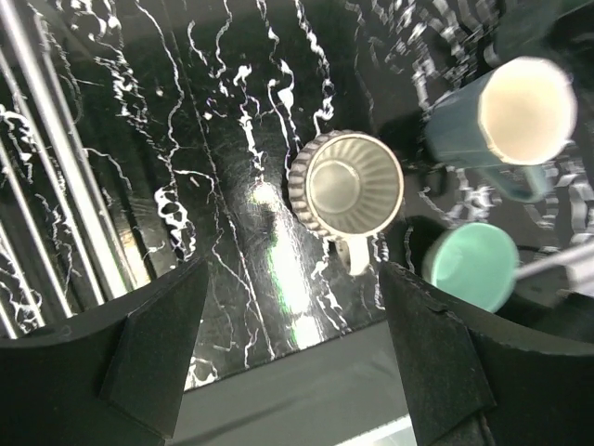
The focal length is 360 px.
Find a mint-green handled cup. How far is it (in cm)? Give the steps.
Pixel: (471, 262)
Edge pixels: (435, 243), (514, 280)
Size in pixels = sqrt((514 - 435)^2 + (280 - 243)^2) = 87 px
Physical size: about 8.9 cm
Distance = focal length * physical size / size in pixels = 360 * 8.9 / 87 = 36.8 cm
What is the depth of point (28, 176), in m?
0.330
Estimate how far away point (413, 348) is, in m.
0.112
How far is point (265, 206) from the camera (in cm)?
36.8
